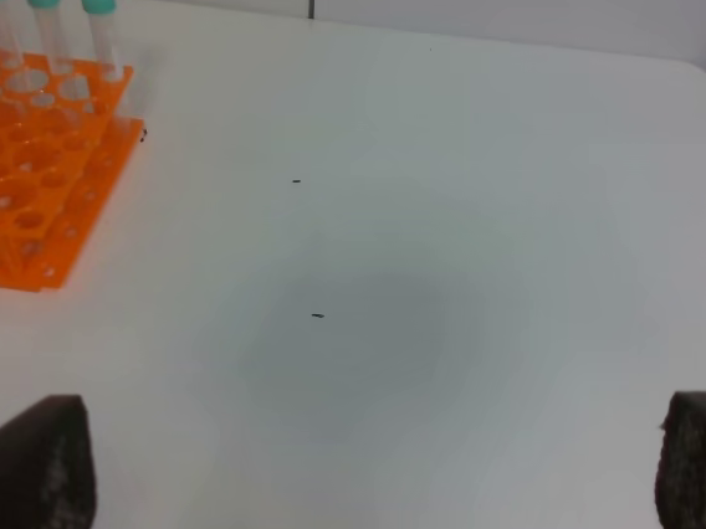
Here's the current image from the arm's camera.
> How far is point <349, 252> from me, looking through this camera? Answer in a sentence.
It's about 20.3 in away.
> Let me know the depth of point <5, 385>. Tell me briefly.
Estimated at 17.1 in.
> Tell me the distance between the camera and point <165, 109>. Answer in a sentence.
I'd estimate 23.9 in.
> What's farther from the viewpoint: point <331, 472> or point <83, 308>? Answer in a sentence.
I think point <83, 308>.
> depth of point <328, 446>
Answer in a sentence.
I'd say 16.5 in.
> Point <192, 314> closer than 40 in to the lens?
Yes
